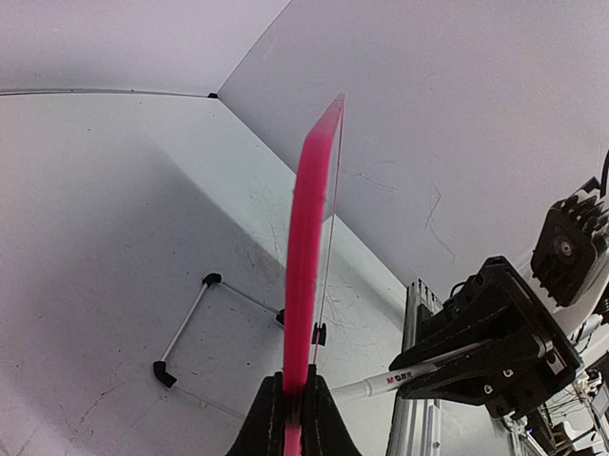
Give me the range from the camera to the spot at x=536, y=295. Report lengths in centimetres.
Roughly 16.1 centimetres.
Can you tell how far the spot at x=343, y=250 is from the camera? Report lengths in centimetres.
Roughly 67.9 centimetres.
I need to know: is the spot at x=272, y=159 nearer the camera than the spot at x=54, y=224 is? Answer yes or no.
No.
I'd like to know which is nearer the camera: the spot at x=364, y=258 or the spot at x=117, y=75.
The spot at x=117, y=75.
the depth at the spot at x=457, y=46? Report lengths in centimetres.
Roughly 62.1 centimetres.
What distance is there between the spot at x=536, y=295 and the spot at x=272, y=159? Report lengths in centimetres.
Roughly 66.8 centimetres.
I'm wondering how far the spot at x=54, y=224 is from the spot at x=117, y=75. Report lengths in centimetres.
Roughly 38.4 centimetres.
